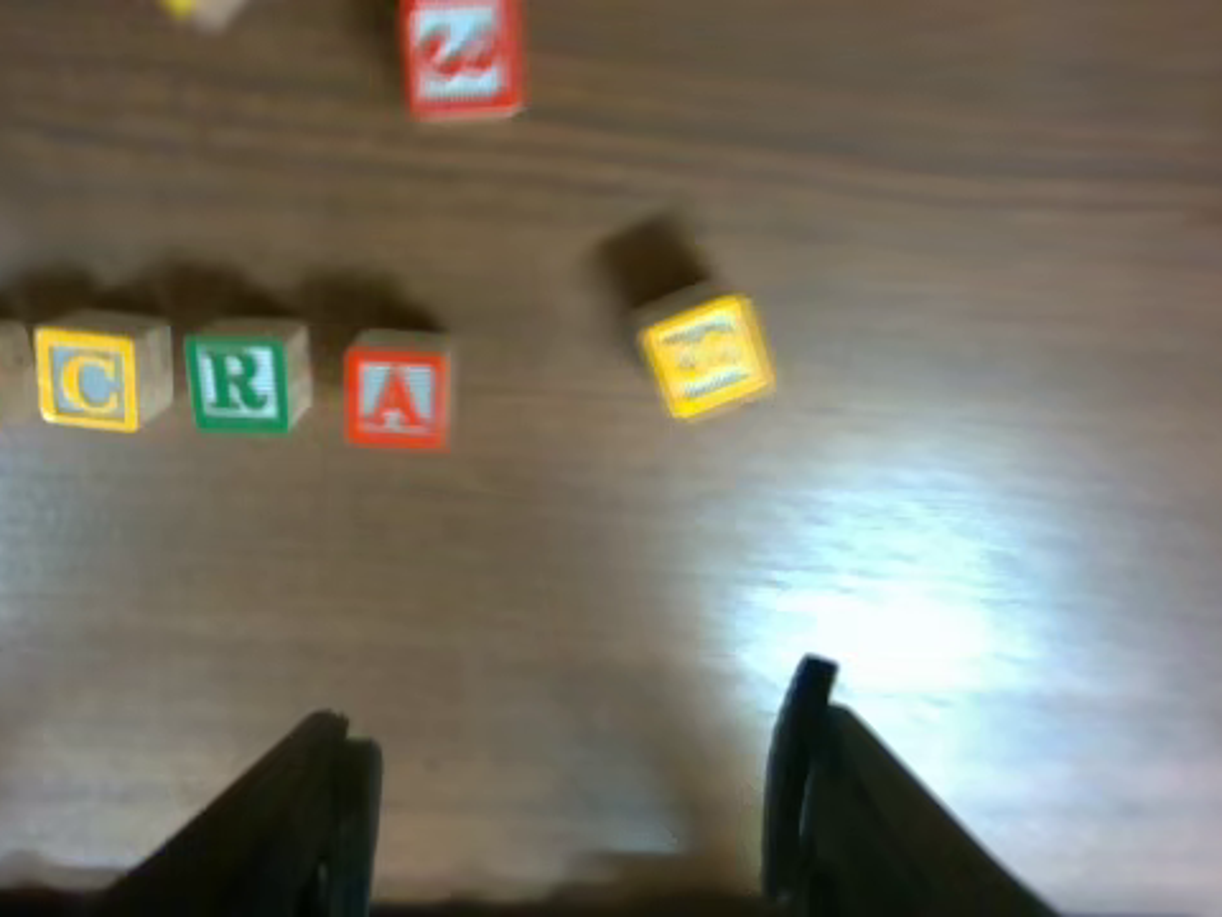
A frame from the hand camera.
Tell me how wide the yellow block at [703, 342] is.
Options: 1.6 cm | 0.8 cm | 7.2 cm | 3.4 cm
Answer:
3.4 cm
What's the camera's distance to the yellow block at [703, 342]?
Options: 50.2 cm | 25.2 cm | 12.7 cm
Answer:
25.2 cm
